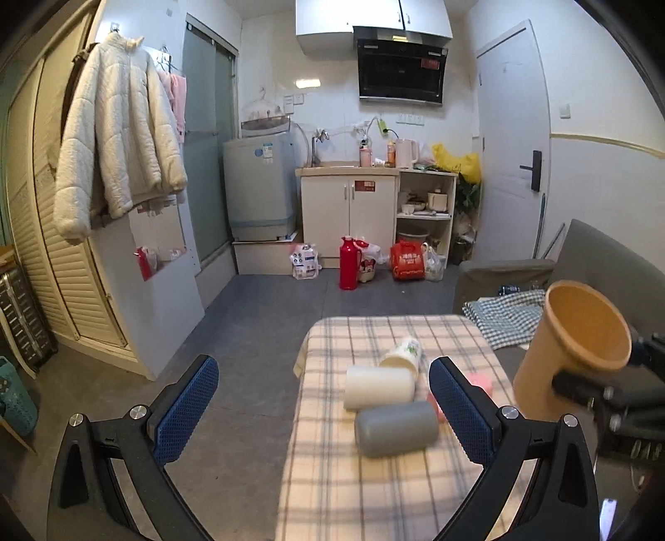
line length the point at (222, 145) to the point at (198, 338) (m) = 1.35
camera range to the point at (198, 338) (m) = 1.32
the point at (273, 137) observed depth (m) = 1.52
